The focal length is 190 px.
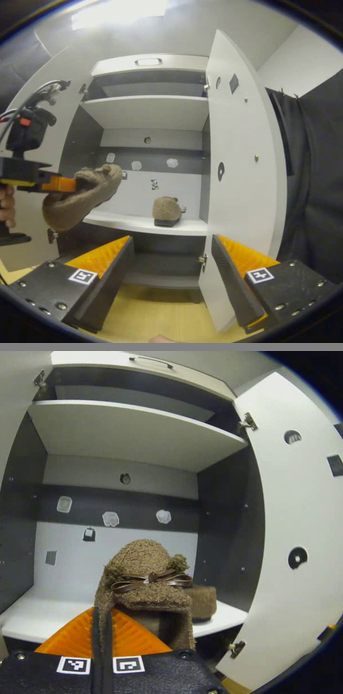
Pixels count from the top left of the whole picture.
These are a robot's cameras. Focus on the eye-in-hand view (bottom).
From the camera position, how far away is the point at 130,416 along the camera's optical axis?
295 mm

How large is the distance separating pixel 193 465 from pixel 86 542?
1.344 feet

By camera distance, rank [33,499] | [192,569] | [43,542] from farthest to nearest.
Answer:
1. [192,569]
2. [43,542]
3. [33,499]

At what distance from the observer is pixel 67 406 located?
22.9cm

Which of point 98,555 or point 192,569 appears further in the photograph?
point 192,569

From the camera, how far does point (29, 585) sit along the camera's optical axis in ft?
1.094

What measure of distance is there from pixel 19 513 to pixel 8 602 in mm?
206

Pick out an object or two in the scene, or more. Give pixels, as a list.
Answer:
- fuzzy brown slipper (145, 586)

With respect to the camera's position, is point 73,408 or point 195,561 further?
point 195,561

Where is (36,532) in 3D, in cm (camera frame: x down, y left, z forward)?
(2.8, 35.1, 38.0)

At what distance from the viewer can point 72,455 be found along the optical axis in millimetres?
430

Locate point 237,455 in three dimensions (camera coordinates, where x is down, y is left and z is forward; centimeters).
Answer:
(-19.2, -18.9, 42.9)

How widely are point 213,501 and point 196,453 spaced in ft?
0.516

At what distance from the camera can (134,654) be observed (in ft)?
0.247

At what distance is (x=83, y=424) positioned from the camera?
0.986 feet

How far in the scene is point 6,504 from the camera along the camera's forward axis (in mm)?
194

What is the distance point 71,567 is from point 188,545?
0.358m

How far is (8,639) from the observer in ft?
0.433
